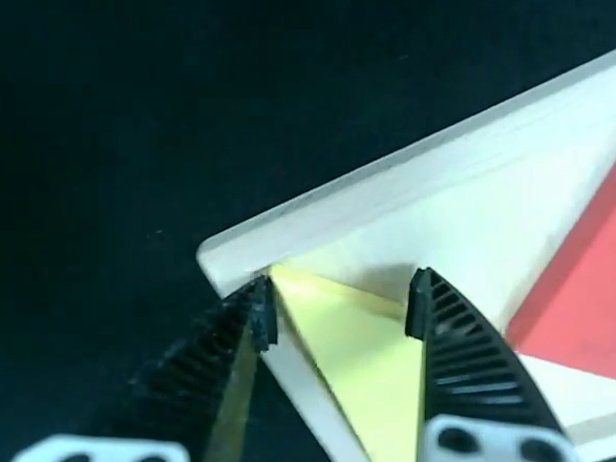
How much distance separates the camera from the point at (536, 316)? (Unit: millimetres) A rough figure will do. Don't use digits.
One hundred forty-four millimetres
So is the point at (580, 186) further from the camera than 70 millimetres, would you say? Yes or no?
Yes
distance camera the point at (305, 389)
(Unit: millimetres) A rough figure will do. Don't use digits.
One hundred fifty-six millimetres
